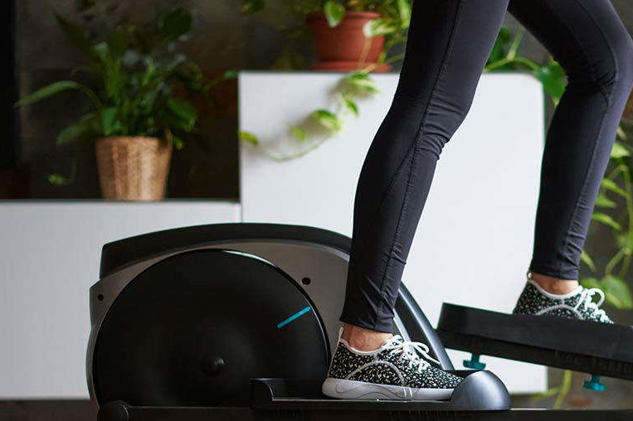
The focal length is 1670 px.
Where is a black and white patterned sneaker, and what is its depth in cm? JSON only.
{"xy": [388, 373], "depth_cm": 317.1}
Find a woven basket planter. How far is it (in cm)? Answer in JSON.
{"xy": [133, 167], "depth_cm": 462.0}
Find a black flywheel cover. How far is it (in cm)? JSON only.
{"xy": [205, 355], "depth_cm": 332.9}
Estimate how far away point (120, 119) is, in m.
4.685
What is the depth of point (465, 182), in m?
4.531
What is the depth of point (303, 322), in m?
3.345
